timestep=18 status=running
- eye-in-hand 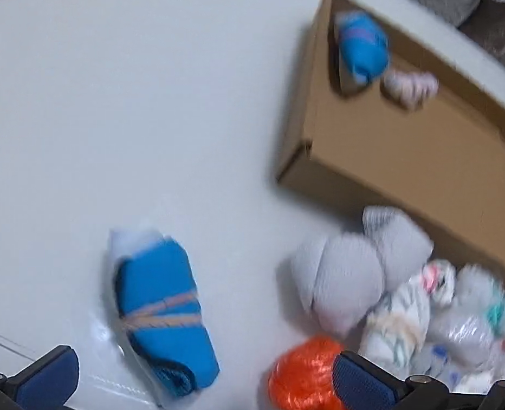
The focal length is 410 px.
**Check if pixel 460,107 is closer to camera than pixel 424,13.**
Yes.

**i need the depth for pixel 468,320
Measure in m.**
0.229

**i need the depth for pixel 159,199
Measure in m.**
0.236

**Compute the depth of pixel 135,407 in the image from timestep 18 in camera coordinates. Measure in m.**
0.182

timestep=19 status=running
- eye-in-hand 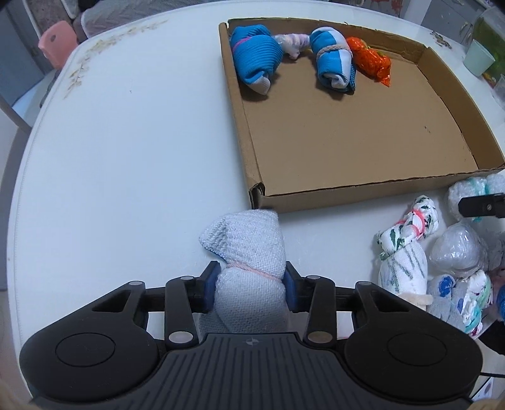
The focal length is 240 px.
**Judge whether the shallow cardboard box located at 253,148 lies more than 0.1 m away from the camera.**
Yes.

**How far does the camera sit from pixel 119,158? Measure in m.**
0.187

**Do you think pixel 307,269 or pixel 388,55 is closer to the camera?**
pixel 307,269

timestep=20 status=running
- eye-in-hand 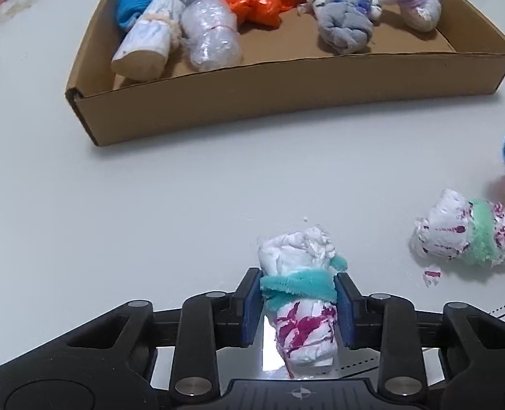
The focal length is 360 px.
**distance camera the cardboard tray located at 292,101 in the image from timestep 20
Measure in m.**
0.209

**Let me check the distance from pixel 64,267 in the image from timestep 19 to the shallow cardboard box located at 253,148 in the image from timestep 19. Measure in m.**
0.196

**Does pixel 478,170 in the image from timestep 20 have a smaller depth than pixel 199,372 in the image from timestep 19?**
No.

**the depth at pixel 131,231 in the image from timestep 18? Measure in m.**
0.219

